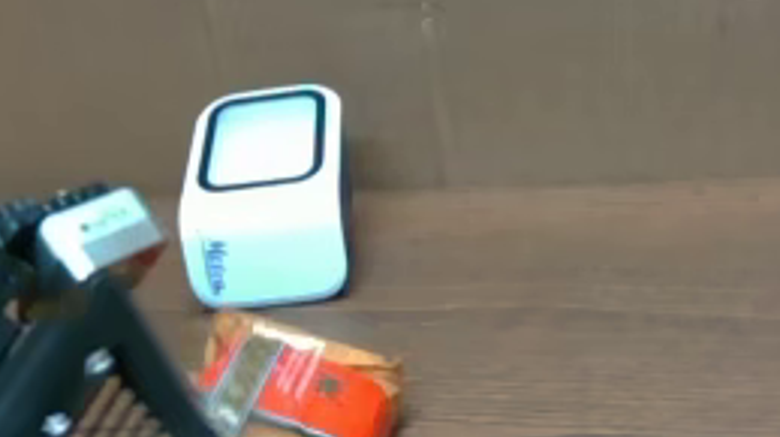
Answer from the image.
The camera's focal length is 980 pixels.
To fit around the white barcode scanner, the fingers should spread 9.2 cm.
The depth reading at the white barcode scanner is 53.1 cm.
